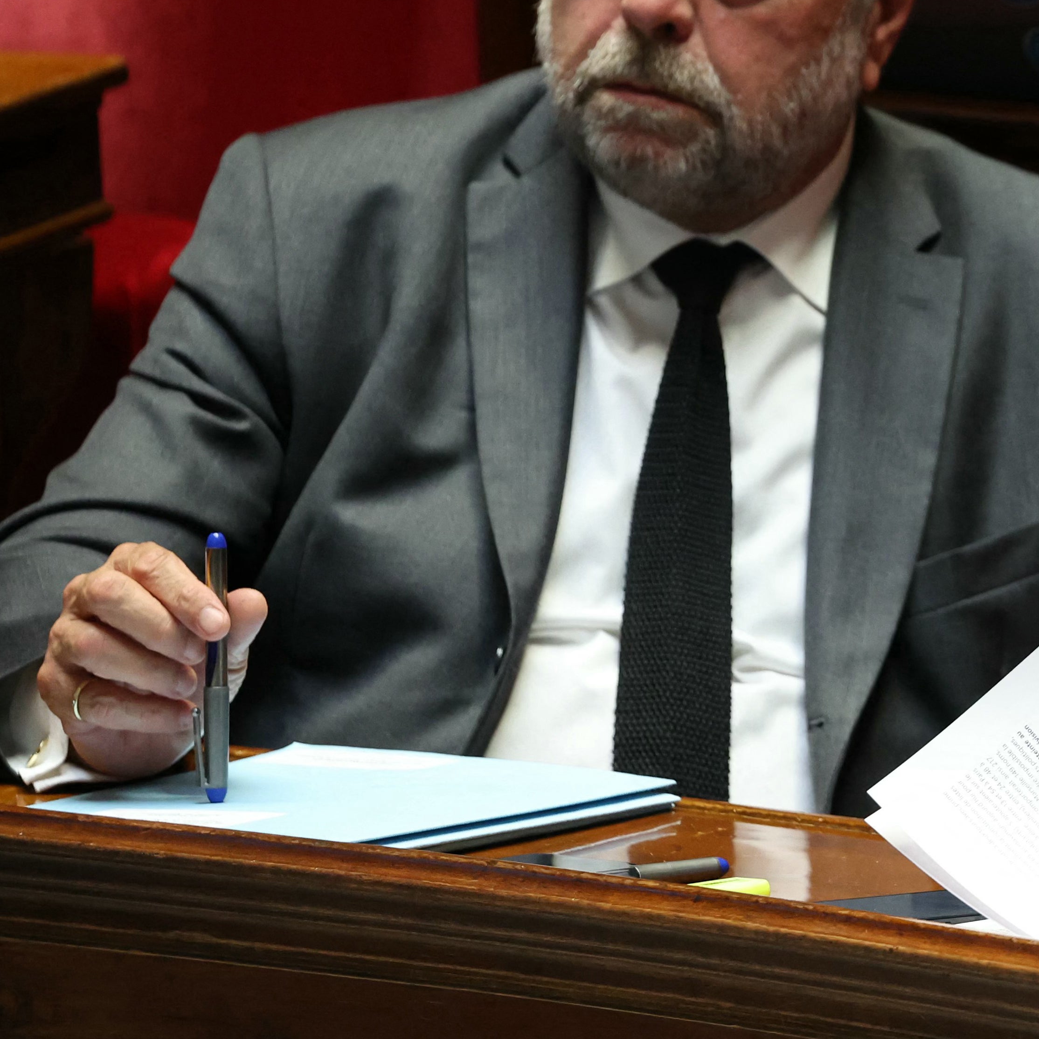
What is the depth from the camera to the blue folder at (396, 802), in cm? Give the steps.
Edges: (41, 806), (674, 798)
Real size parallel to the image plane ≈ 32.5 cm
Apparent size = √((674 - 41)² + (806 - 798)²) = 633 px
Focal length ≈ 17700 px
Distance = focal length · real size / apparent size = 17700 · 32.5 / 633 = 908.8 cm
